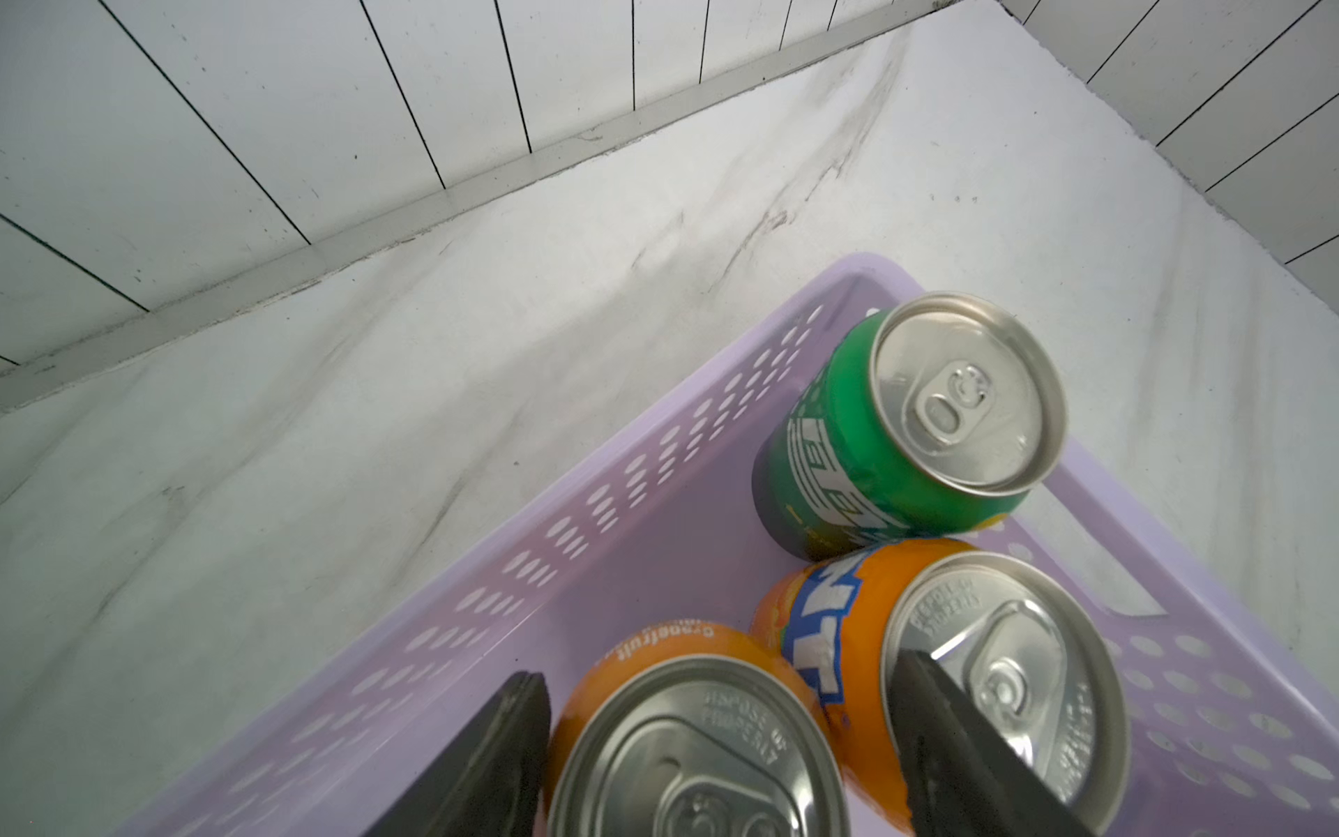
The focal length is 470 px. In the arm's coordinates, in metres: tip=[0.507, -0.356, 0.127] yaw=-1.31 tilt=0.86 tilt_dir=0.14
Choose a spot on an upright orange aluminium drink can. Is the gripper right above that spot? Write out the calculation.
Upright orange aluminium drink can: pixel (695, 754)
Spot straight below the gripper: (693, 686)
Gap right in the image ≈ -0.001 m
Gap up in the image ≈ -0.009 m
Image right, in the arm's axes = (cos(yaw), sin(yaw)) = (cos(-1.31), sin(-1.31)) = (0.258, -0.966)
Image up, in the arm's axes = (-sin(yaw), cos(yaw)) = (0.966, 0.258)
Move = gap right × image right + gap up × image up = -0.001 × (0.258, -0.966) + (-0.009) × (0.966, 0.258) = (-0.009, -0.001) m
New position = tip + move = (0.507, -0.356) + (-0.009, -0.001) = (0.498, -0.357) m
Length of the move = √((-0.009)² + (-0.001)²) = 0.009 m
Lined up (within 0.02 m)? 0.009 < 0.02, so yes
